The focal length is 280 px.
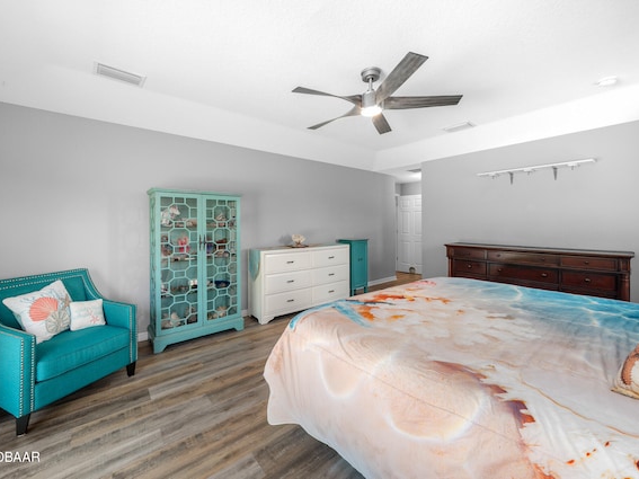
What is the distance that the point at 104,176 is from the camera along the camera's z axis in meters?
2.90

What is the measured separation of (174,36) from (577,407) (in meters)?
2.94

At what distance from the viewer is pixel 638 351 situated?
105 cm

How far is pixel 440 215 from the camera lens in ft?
16.2

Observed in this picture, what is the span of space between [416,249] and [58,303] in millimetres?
6781

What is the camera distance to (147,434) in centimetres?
175

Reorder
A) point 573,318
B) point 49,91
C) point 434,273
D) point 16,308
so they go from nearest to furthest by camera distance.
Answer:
point 573,318
point 16,308
point 49,91
point 434,273

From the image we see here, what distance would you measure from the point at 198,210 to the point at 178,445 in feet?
7.37

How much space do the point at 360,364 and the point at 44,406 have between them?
2.31 m

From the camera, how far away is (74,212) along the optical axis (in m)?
2.75

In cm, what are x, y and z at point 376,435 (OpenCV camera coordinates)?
(24, 84, 120)

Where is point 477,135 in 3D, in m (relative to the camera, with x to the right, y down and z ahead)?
(2.32, -1.54, 4.21)

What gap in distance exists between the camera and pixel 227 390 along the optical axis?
2243 millimetres

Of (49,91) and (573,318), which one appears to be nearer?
(573,318)

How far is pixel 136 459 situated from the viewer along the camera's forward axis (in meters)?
1.56

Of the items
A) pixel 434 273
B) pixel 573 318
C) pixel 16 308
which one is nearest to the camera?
pixel 573 318

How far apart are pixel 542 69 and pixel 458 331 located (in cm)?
261

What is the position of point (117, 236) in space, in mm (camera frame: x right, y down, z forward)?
(-2239, -39, 2990)

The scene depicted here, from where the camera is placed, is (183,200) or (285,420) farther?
(183,200)

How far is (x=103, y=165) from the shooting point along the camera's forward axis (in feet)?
9.50

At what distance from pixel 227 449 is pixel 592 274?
3.94 metres

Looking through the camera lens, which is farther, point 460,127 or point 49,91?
point 460,127

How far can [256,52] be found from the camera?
219 cm
